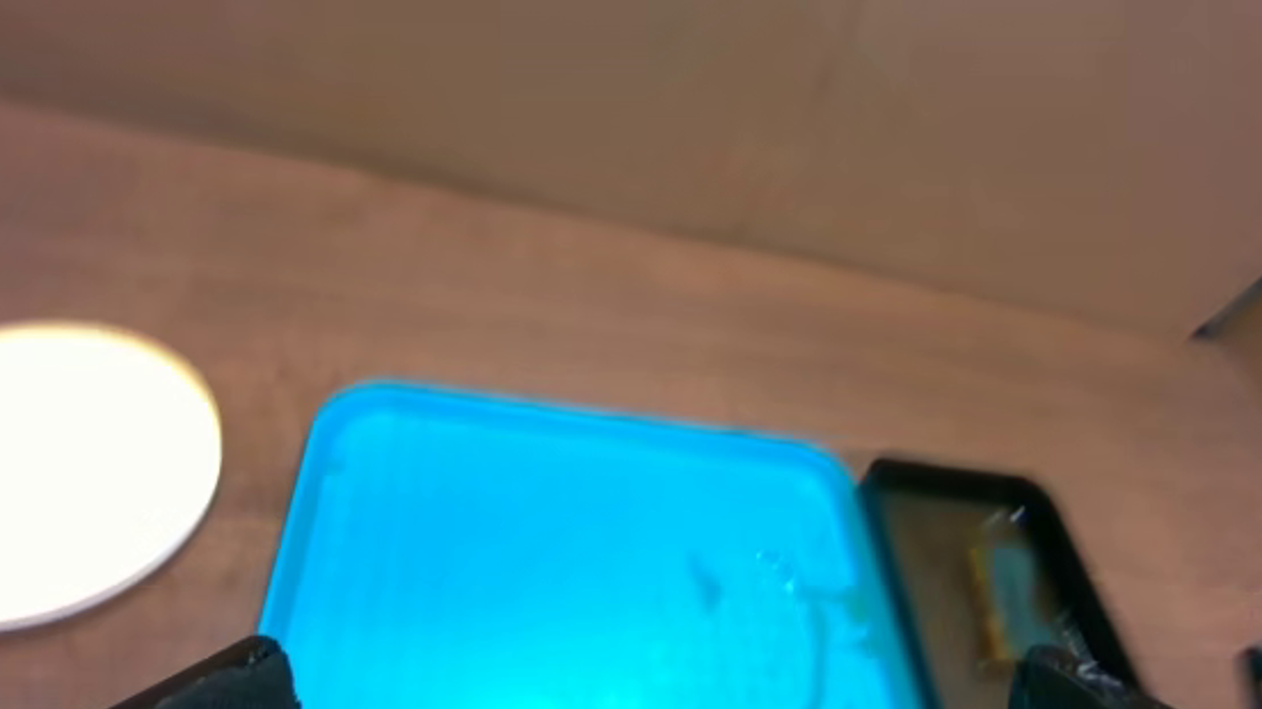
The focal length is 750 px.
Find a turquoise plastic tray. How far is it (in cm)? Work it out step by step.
Pixel: (579, 614)
Opposite edges: (266, 603), (890, 603)
Apparent size = 890 − 266 = 624 px
Physical size ≈ 41.3 cm
Depth = focal length × physical size ÷ apparent size = 750 × 41.3 ÷ 624 = 49.6 cm
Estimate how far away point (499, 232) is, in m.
0.683
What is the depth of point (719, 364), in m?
0.665
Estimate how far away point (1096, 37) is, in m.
0.641
